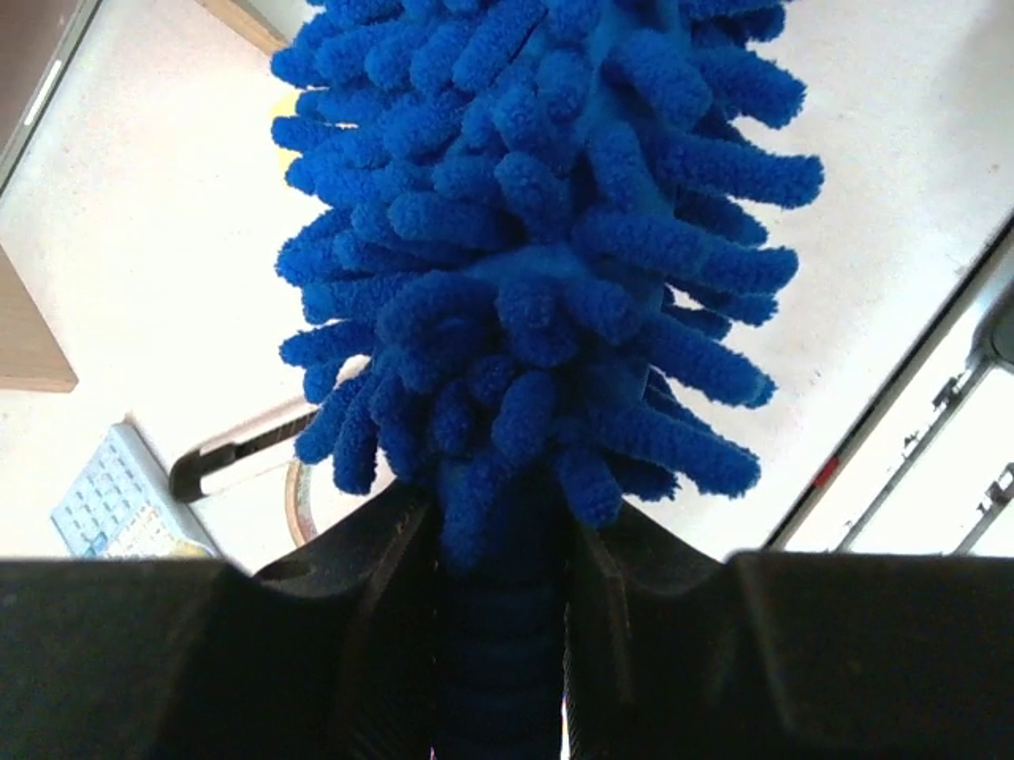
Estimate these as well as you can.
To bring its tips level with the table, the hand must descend 5 inches.
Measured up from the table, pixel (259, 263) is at 0 inches.
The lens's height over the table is 10 inches.
